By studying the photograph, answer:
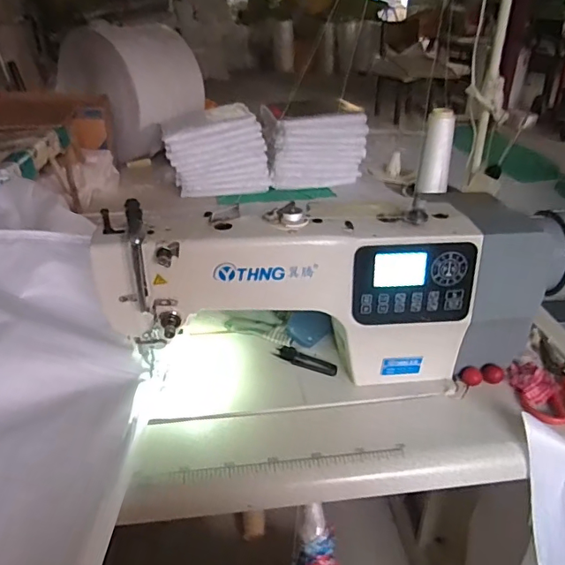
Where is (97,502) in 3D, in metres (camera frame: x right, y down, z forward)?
(-0.193, 0.229, 0.523)

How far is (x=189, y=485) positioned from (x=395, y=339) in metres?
0.331

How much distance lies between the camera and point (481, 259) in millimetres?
613

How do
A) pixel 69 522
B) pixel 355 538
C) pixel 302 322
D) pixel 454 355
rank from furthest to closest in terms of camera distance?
pixel 355 538, pixel 302 322, pixel 454 355, pixel 69 522

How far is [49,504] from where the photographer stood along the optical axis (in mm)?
520

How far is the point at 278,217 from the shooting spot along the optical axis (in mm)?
612

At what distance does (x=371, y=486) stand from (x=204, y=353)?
12.06 inches

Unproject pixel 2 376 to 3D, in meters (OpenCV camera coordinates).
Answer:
(-0.350, 0.117, 0.627)

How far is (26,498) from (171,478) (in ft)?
0.485

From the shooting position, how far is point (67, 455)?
0.574m

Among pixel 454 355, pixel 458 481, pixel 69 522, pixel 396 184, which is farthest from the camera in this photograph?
pixel 396 184

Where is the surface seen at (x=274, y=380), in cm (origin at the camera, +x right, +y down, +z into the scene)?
(-1.0, 13.7, 70.1)

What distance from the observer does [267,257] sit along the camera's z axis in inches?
23.02

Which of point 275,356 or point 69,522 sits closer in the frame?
point 69,522

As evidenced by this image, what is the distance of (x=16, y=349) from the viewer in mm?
657

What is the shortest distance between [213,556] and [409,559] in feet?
1.563

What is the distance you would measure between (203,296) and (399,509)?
973 millimetres

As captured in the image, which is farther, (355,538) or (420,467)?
(355,538)

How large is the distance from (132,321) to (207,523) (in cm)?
85.4

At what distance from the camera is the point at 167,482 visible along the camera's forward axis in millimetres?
561

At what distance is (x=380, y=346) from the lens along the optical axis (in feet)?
2.333

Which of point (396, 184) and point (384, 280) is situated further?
point (396, 184)

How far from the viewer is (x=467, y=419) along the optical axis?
0.641m
